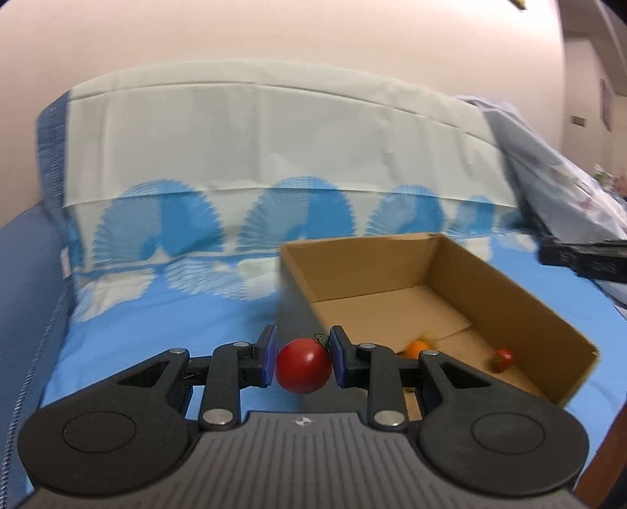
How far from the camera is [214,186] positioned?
0.533m

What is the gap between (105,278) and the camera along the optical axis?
19.09 inches

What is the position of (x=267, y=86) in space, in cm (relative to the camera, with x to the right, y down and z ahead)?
(-7.8, -36.1, 51.9)

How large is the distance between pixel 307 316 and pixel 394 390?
8.31 inches

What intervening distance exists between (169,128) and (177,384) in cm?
53.4

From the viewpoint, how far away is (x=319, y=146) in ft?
1.945

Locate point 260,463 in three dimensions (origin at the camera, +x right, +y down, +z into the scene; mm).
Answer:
(-9, 39, 46)

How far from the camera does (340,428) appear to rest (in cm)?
5.7

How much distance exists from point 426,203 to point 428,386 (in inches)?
29.20

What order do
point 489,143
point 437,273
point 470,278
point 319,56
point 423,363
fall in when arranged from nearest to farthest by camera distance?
point 423,363 < point 470,278 < point 437,273 < point 319,56 < point 489,143

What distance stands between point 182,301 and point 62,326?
22.8 cm

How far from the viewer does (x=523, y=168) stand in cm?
80.6

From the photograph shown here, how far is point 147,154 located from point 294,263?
353 mm

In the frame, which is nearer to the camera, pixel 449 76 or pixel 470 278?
pixel 470 278

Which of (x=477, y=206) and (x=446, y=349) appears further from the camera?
(x=477, y=206)

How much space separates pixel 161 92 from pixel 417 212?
0.672 m

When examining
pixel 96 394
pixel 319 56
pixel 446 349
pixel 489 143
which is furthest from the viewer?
pixel 489 143

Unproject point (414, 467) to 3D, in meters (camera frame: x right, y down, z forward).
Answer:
(0.021, 0.040, 0.043)

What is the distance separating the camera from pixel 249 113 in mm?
520

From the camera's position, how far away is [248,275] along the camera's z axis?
53.9 cm

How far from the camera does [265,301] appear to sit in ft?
1.585

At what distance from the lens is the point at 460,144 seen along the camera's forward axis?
29.15 inches

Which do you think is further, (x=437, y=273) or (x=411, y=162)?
(x=411, y=162)
